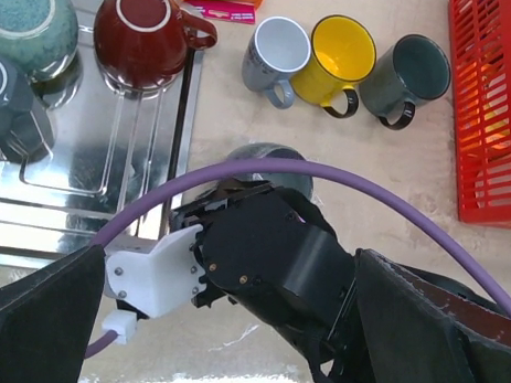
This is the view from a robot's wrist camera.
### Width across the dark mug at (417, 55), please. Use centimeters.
About 8.1 cm, judging by the image.

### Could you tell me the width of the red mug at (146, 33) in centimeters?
I'd put it at 11.0 cm.

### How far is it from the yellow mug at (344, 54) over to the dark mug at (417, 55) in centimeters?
It comes to 10.4 cm.

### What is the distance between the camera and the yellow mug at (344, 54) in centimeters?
56.3 cm, roughly.

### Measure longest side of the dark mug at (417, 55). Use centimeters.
My estimate is 11.8 cm.

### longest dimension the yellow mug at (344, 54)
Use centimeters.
around 11.2 cm

